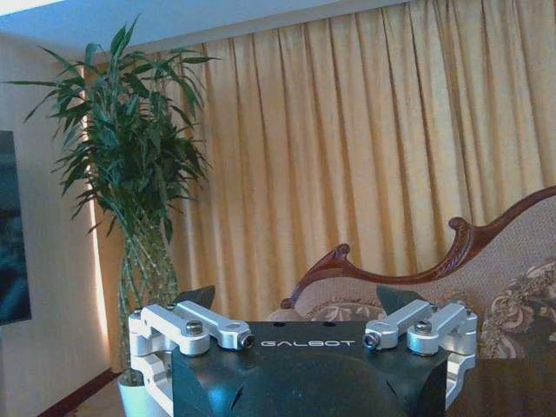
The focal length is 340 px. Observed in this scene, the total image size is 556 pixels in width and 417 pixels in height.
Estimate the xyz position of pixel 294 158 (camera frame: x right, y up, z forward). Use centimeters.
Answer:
(10.1, 36.8, 230.3)

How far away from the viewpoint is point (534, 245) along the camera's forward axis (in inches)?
59.21

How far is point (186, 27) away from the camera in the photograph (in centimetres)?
209.1

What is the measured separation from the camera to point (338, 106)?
224.5 cm

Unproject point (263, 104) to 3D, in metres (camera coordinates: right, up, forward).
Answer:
(-0.105, 0.743, 2.338)

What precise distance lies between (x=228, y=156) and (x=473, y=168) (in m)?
1.58

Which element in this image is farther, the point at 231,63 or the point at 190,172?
the point at 231,63

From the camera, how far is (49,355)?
6.749 feet

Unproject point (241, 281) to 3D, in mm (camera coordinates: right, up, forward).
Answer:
(-264, -471, 2381)

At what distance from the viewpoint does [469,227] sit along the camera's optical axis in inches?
64.24

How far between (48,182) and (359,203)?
1996mm

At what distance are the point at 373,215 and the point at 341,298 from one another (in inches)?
32.34

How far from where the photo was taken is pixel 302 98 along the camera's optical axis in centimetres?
229.0

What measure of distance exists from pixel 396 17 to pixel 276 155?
116.6 cm

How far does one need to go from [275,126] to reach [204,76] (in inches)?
24.97

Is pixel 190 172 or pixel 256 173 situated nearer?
pixel 190 172

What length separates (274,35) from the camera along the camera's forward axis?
232.4cm

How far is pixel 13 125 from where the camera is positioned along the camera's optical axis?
6.470ft

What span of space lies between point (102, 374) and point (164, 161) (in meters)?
1.72

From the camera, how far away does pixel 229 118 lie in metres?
2.38
